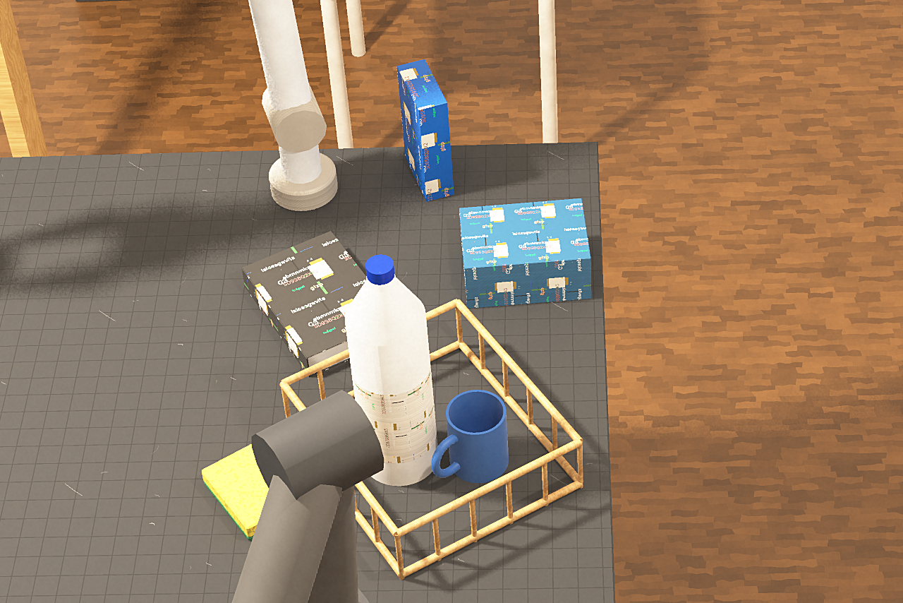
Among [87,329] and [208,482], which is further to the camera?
[87,329]

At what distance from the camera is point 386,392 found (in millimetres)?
2311

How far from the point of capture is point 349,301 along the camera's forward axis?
2.591 metres

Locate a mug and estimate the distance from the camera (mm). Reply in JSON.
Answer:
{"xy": [474, 438], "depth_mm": 2365}

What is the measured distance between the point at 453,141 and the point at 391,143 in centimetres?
12.0

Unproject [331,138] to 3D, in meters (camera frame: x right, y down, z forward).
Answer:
(-0.232, -0.314, 4.071)

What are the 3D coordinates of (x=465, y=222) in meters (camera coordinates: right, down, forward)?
(0.017, -0.098, 2.626)

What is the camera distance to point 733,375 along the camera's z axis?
3577mm

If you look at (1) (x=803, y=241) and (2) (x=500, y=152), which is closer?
(2) (x=500, y=152)

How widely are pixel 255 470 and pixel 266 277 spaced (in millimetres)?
305

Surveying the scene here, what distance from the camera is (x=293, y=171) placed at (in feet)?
8.971

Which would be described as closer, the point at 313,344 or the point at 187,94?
the point at 313,344

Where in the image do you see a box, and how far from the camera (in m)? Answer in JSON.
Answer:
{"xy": [525, 253], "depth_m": 2.582}

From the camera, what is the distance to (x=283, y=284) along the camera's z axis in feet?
8.591

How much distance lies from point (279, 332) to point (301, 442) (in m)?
0.754

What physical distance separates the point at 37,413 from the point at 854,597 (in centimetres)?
135.6

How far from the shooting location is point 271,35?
257.4 centimetres

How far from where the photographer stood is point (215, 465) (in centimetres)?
242.9

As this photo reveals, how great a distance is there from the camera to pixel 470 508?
7.607 ft
